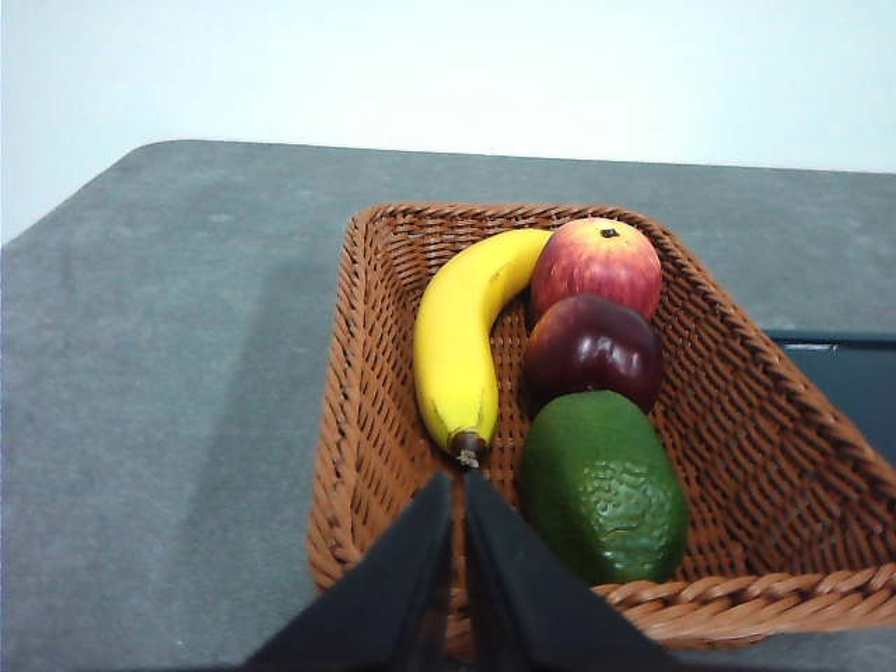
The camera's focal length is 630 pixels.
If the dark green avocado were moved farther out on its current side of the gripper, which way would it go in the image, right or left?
Right.
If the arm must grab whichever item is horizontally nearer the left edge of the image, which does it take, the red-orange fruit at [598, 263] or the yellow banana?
The yellow banana.
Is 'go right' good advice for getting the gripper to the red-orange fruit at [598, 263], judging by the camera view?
Yes.
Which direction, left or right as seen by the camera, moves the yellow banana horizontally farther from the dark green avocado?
Left.
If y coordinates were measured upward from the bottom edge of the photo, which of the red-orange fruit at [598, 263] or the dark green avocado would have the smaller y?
The dark green avocado.
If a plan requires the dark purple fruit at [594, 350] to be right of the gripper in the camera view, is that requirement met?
Yes.
